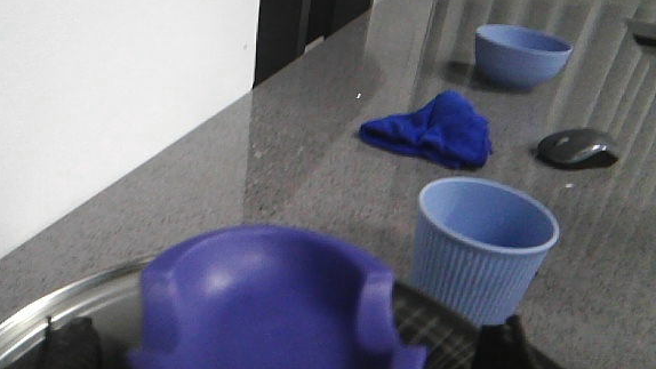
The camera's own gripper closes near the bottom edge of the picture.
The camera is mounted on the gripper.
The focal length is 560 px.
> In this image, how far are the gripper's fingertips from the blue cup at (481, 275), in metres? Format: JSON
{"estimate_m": 0.232}
